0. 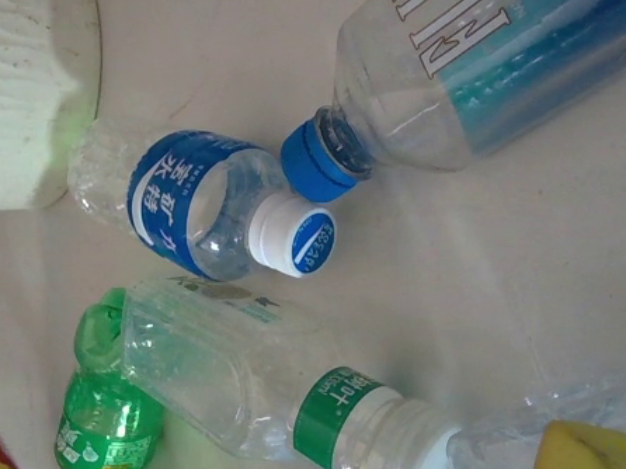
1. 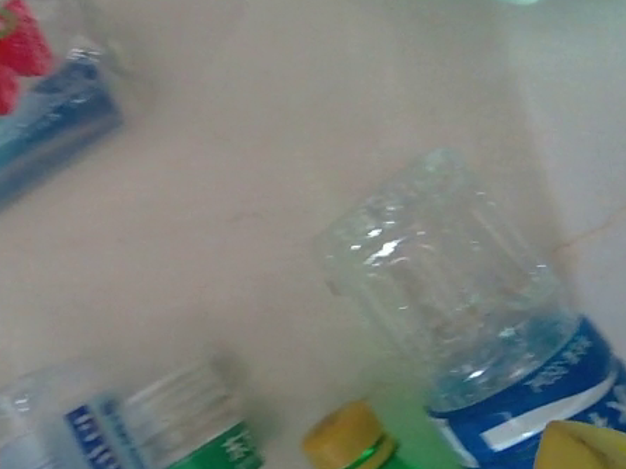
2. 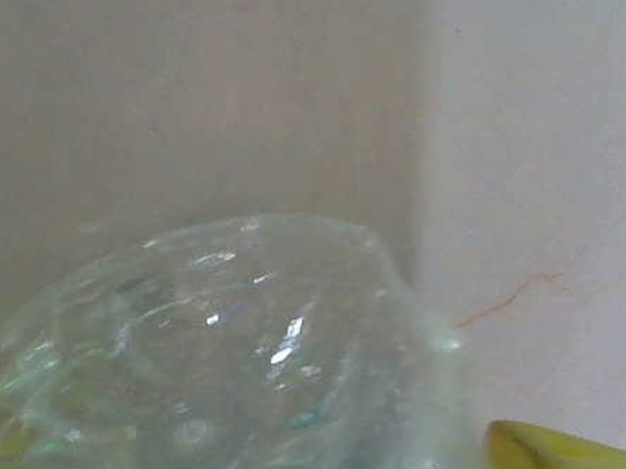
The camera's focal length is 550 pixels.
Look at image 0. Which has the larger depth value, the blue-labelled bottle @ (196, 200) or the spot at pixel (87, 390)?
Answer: The spot at pixel (87, 390).
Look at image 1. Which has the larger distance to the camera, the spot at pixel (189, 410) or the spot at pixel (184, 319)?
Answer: The spot at pixel (184, 319).
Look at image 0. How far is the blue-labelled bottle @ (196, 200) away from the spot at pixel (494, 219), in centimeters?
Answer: Around 11.2cm.
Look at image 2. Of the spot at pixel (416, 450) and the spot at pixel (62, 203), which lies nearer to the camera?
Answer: The spot at pixel (62, 203).
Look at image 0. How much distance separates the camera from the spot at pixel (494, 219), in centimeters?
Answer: Around 20.2cm.
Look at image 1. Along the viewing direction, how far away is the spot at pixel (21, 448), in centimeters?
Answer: Around 19.0cm.
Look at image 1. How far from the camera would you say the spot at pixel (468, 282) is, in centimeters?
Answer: Around 17.2cm.
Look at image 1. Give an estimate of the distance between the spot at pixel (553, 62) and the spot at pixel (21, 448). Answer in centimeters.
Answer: Around 25.2cm.
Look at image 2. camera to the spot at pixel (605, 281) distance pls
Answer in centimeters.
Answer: Around 13.2cm.
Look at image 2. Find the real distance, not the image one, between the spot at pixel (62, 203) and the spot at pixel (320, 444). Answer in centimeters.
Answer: Around 5.9cm.
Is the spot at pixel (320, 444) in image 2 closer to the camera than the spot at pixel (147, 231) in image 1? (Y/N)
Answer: Y.
